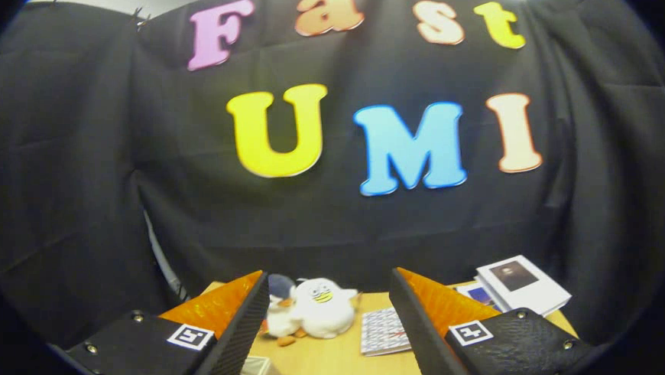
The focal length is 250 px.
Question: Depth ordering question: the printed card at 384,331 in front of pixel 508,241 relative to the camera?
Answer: Yep.

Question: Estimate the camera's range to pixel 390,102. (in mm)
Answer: 741 mm.

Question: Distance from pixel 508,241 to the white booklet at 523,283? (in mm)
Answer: 392 mm.

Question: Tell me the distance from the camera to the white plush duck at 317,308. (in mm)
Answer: 530 mm.

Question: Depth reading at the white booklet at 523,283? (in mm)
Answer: 432 mm.

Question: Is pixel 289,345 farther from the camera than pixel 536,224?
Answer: Nope.

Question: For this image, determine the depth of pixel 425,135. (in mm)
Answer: 740 mm.

